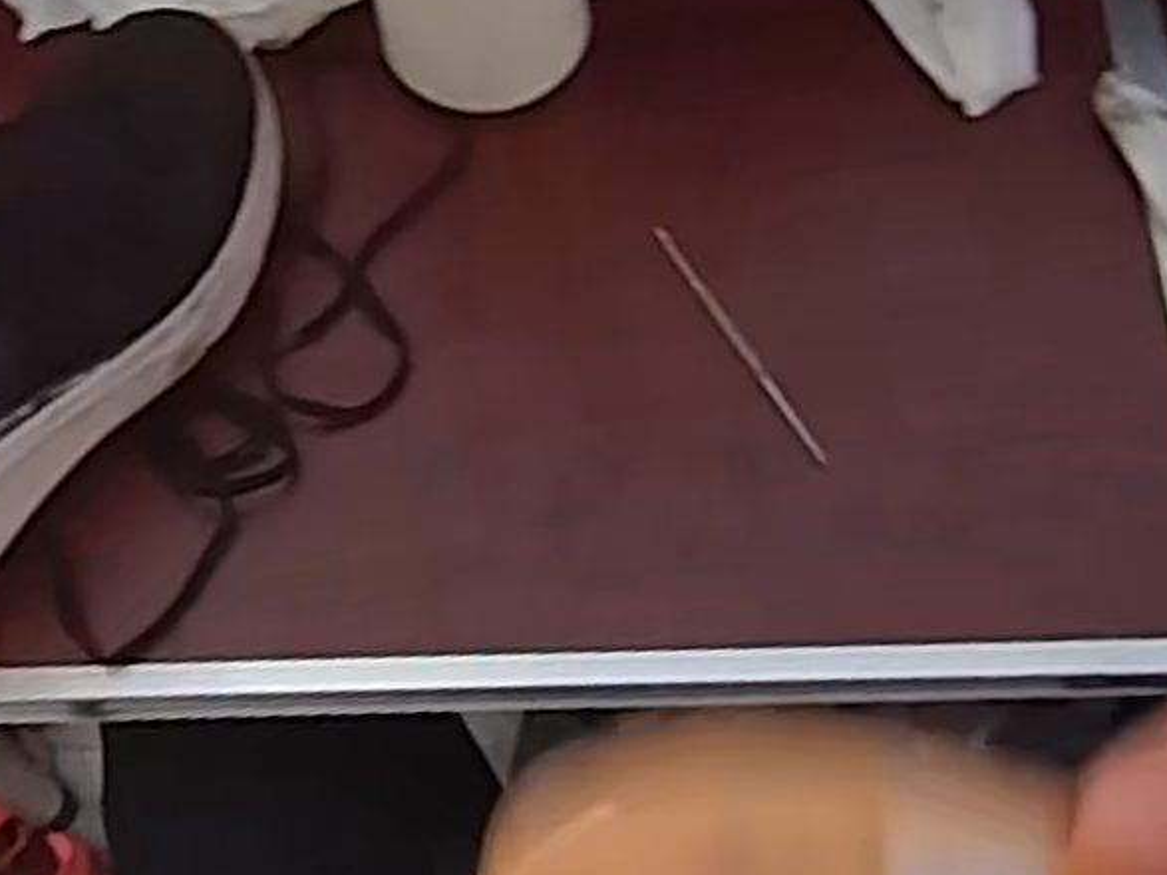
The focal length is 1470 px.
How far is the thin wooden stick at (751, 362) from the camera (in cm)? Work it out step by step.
Endpoints: (654, 228), (825, 467)
Physical span ≈ 11.1 cm
Span in pixels = √((825 - 654)² + (467 - 228)²) = 294 px
Depth = focal length × physical span / span in pixels = 1470 × 11.1 / 294 = 55.5 cm
